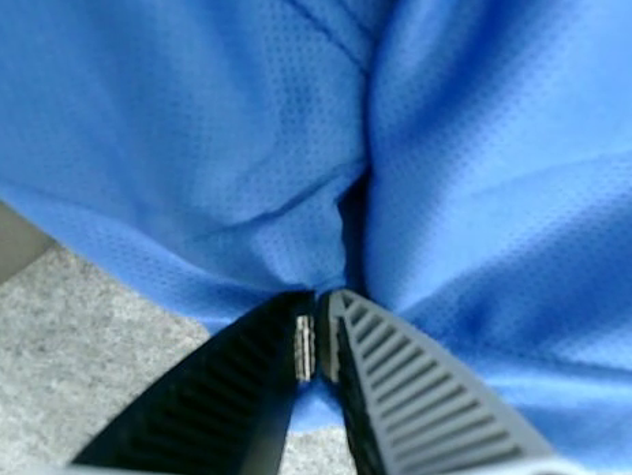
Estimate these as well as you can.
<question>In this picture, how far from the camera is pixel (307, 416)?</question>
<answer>The camera is 142 millimetres from pixel (307, 416).</answer>
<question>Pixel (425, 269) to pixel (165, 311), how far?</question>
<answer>63 millimetres or so.</answer>
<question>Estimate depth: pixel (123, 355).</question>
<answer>Somewhere near 158 millimetres.</answer>
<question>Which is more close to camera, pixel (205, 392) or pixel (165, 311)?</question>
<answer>The nearer one is pixel (205, 392).</answer>
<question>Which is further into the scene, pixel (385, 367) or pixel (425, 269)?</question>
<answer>Pixel (425, 269) sits farther back.</answer>
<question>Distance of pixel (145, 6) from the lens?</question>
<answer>Its depth is about 104 millimetres.</answer>
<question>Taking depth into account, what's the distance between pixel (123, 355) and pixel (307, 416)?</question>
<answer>Estimated: 50 millimetres.</answer>
